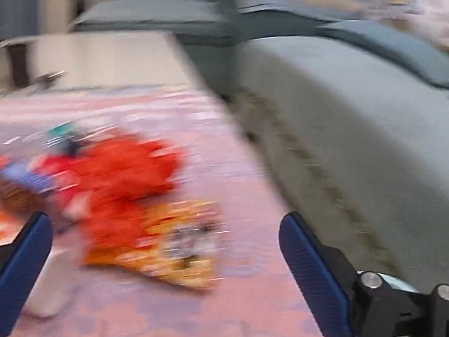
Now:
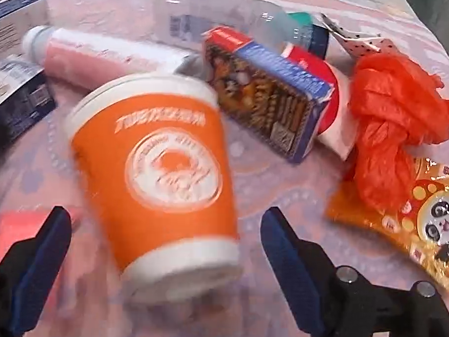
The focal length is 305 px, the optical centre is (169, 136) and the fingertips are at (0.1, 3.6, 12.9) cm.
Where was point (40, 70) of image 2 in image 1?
out of view
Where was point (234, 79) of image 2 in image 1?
[1, 191]
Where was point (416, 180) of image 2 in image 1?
[148, 221]
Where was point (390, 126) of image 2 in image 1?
[101, 192]
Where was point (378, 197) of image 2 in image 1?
[105, 241]
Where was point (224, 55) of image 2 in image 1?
out of view
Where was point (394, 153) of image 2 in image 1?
[114, 208]
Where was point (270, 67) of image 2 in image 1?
[15, 178]
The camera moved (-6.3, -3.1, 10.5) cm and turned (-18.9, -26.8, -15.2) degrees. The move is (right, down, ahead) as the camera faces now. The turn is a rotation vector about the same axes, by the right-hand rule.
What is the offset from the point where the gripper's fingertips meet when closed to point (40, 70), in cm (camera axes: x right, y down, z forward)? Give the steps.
In image 1: out of view, so can't triangulate
Depth ≈ 21.1 cm
Right of the camera ≈ -9.7 cm
Down from the camera ≈ -5.0 cm
From the fingertips = (right, down, depth) − fingertips = (-9.7, -5.0, 21.1) − (0.1, 3.6, 12.9) = (-9.8, -8.6, 8.2) cm
Between the fingers? no
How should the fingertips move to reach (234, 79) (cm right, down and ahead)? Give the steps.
In image 1: (1, 191)
Lens distortion: too large to triangulate
Depth ≈ 19.2 cm
Right of the camera ≈ 4.2 cm
Down from the camera ≈ -3.7 cm
From the fingertips = (right, down, depth) − fingertips = (4.2, -3.7, 19.2) − (0.1, 3.6, 12.9) = (4.1, -7.3, 6.3) cm
Between the fingers? no
